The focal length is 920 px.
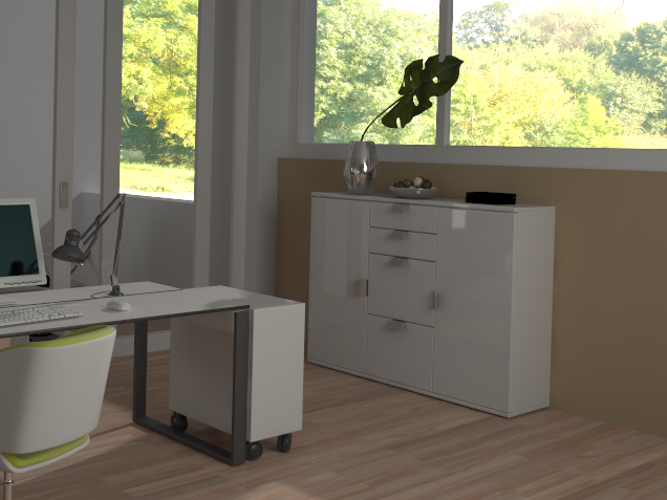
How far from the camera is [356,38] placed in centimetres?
619

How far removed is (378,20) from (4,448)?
4166mm

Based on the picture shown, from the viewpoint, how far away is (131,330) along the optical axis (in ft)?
19.8

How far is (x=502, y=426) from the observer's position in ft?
15.8

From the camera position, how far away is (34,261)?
3.89 metres

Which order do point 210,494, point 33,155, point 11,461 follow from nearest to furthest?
point 11,461, point 210,494, point 33,155

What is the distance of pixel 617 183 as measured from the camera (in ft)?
15.8

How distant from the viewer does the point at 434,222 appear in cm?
518

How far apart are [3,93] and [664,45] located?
5733mm

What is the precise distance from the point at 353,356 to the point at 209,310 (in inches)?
78.4

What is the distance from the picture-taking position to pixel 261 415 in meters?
4.08

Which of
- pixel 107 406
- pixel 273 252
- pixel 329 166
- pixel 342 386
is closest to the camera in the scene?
pixel 107 406

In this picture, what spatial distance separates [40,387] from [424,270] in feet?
9.78

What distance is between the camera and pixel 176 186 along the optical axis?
6165 millimetres

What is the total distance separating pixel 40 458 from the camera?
274 centimetres

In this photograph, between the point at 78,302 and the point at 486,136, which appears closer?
the point at 78,302

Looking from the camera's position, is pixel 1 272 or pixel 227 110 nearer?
pixel 1 272

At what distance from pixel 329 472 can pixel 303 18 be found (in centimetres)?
362

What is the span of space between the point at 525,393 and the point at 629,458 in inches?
28.5

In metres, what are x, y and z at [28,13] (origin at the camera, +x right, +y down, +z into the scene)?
(-2.78, -2.16, 8.13)

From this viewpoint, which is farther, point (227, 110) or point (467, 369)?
point (227, 110)

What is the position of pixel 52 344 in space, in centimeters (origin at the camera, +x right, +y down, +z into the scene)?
(-79, 27, 260)

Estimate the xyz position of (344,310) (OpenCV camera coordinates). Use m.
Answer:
(0.06, 0.37, 5.73)
